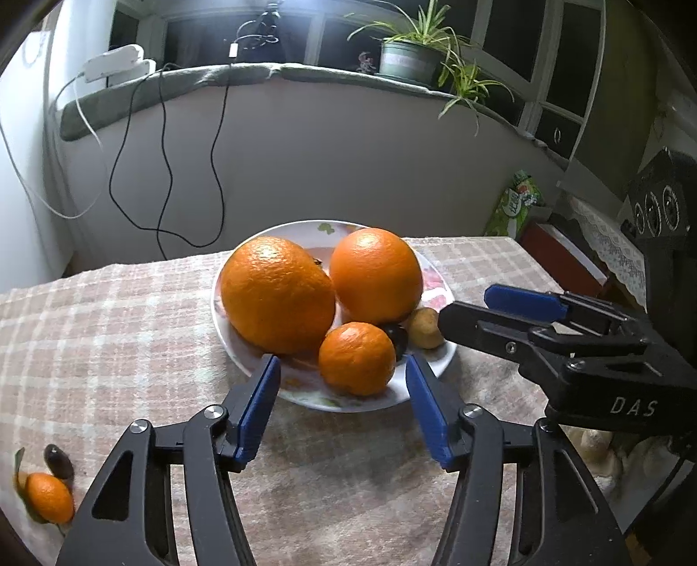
Q1. Which one is closer to the lens, pixel (240, 377) or the green package at pixel (515, 208), in this image?
A1. Pixel (240, 377)

Q2. Can you measure the small mandarin at pixel (356, 358) to the green package at pixel (515, 208) in cm?
A2. 83.3 cm

Q3. distance camera the small mandarin at pixel (356, 358)
Report lengths in cm.
A3. 12.3 cm

